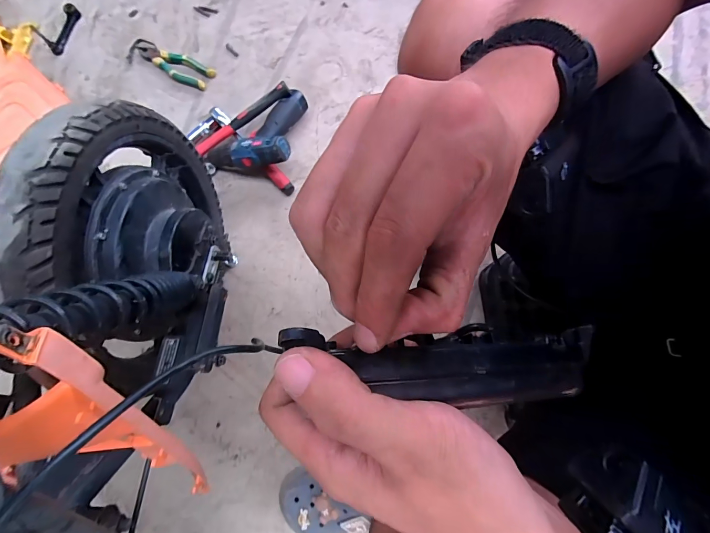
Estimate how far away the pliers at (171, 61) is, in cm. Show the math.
Edges: (131, 45), (211, 78)
Actual size across the line of sight ≈ 19.1 cm
Size in pixels = √((211 − 131)² + (78 − 45)²) = 87 px
Focal length ≈ 350 px
Distance = focal length × actual size ÷ size in pixels = 350 × 19.1 ÷ 87 = 76.8 cm
